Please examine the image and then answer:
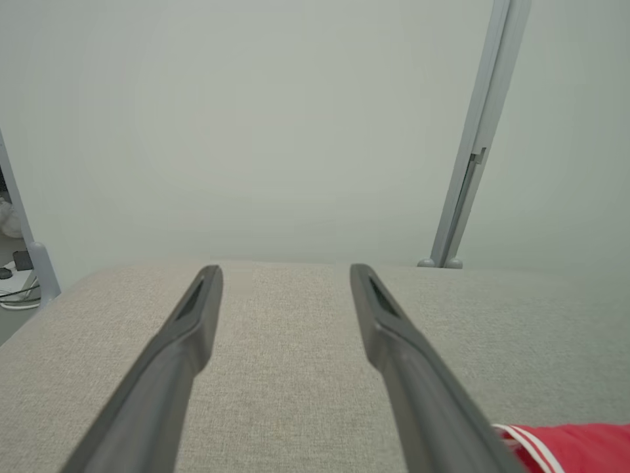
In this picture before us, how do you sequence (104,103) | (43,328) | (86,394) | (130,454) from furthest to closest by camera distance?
(104,103)
(43,328)
(86,394)
(130,454)

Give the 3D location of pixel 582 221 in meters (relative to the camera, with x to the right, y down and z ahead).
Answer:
(0.636, -0.037, 0.779)

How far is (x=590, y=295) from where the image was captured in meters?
0.440

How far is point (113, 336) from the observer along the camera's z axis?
0.996 feet

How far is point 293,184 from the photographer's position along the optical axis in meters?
0.714

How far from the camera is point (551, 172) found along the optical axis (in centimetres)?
73.1

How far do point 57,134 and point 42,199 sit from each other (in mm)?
168

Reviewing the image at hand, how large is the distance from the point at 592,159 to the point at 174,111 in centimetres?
90.0

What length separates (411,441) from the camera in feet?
0.206

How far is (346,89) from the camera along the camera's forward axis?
25.34 inches

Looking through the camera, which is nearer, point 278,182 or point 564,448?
point 564,448

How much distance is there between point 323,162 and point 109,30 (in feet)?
1.568

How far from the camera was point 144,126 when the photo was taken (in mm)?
648

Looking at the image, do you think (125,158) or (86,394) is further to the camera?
(125,158)

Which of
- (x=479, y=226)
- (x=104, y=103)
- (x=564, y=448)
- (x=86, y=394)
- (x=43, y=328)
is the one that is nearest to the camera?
(x=564, y=448)

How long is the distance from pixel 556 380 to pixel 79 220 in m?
0.907

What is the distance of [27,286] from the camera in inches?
38.54

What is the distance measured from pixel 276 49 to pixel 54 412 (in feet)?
2.088

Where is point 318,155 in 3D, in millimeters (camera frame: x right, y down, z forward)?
(9, -173, 691)

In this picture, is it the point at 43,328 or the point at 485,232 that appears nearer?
the point at 43,328

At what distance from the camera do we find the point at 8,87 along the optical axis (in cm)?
59.7

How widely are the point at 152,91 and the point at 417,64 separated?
1.703ft

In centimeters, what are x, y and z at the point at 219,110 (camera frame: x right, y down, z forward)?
(-19.2, -25.6, 64.6)
